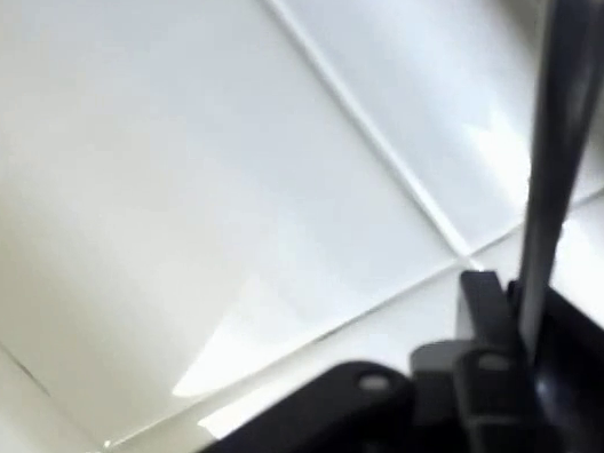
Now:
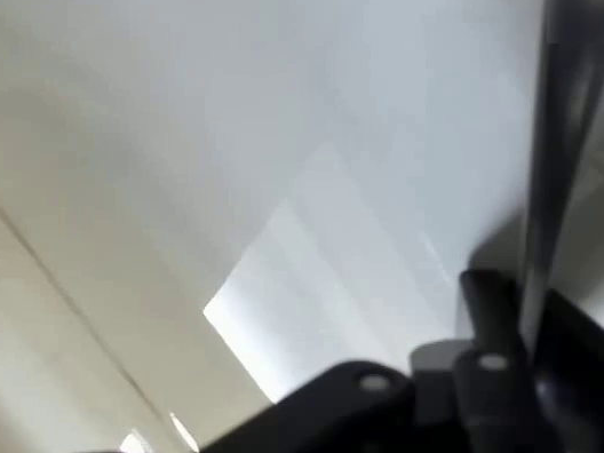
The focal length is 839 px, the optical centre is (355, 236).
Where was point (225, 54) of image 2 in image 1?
[38, 118]
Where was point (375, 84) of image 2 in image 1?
[133, 124]
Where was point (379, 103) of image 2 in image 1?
[139, 136]
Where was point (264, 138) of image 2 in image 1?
[75, 172]
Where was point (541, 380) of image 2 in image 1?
on the gripper
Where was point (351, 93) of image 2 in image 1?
[120, 132]
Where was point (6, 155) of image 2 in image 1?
out of view
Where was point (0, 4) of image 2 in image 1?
out of view
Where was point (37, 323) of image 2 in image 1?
out of view
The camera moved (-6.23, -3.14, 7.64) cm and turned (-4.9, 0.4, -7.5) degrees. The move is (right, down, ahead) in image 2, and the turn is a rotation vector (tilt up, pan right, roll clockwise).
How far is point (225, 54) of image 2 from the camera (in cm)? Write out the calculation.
In image 1: (38, 118)
Lens distortion: small
Corrected for the turn = (38, 118) rotated by (4.9, -0.4, 7.5) degrees = (49, 2)
Disparity in x = 49 - 225 = -176 px
Pixels from centre = 49 - 355 = -306 px
Depth = (focal length × move right - pixels from centre × move ahead) / disparity = (839 × (-6.23) - (-306) × 7.64) / (-176) = (-5226.97 - (-2337.84)) / (-176) = -2889.13 / (-176) = 16.4 cm
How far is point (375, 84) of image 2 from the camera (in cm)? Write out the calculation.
In image 1: (133, 124)
Lens distortion: small
Corrected for the turn = (133, 124) rotated by (4.9, -0.4, 7.5) degrees = (145, 21)
Disparity in x = 145 - 375 = -230 px
Pixels from centre = 145 - 355 = -210 px
Depth = (focal length × move right - pixels from centre × move ahead) / disparity = (839 × (-6.23) - (-210) × 7.64) / (-230) = (-5226.97 - (-1604.4)) / (-230) = -3622.57 / (-230) = 15.8 cm
